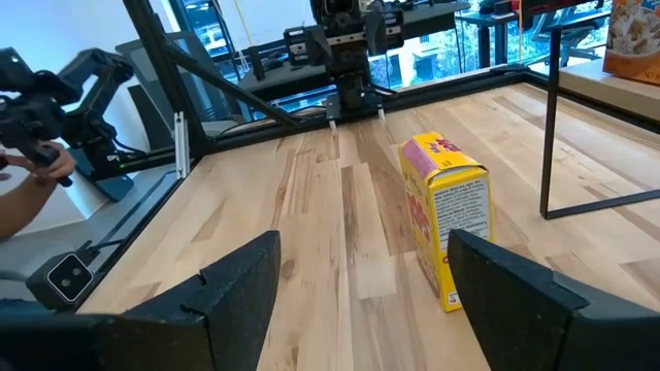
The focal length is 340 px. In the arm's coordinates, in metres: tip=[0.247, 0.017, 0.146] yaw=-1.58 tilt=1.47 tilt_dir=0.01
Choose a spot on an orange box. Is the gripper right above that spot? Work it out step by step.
Orange box: pixel (631, 62)
Spot straight below the gripper: below the picture
Error right in the picture ≈ 0.181 m
Error up in the picture ≈ 0.134 m
Picture right, in the arm's axes = (cos(yaw), sin(yaw)) = (cos(-1.58), sin(-1.58)) = (-0.009, -1.000)
Picture up, in the arm's axes = (-sin(yaw), cos(yaw)) = (1.000, -0.009)
Move = error right · picture right + error up · picture up = 0.181 · (-0.009, -1.000) + 0.134 · (1.000, -0.009) = (0.132, -0.182) m
Target = tip + move = (0.247, 0.017) + (0.132, -0.182) = (0.379, -0.165) m
Distance to move = √(0.132² + (-0.182)²) = 0.225 m
Lined up (within 0.02 m)? 0.225 ≥ 0.02, so no
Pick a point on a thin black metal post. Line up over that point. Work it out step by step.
Thin black metal post: pixel (555, 34)
Spot straight below the gripper: below the picture
Error right in the picture ≈ 0.166 m
Error up in the picture ≈ 0.192 m
Picture right, in the arm's axes = (cos(yaw), sin(yaw)) = (cos(-1.58), sin(-1.58)) = (-0.009, -1.000)
Picture up, in the arm's axes = (-sin(yaw), cos(yaw)) = (1.000, -0.009)
Move = error right · picture right + error up · picture up = 0.166 · (-0.009, -1.000) + 0.192 · (1.000, -0.009) = (0.191, -0.168) m
Target = tip + move = (0.247, 0.017) + (0.191, -0.168) = (0.438, -0.151) m
Distance to move = √(0.191² + (-0.168)²) = 0.254 m
Lined up before moving (within 0.02 m)? 0.254 ≥ 0.02, so no
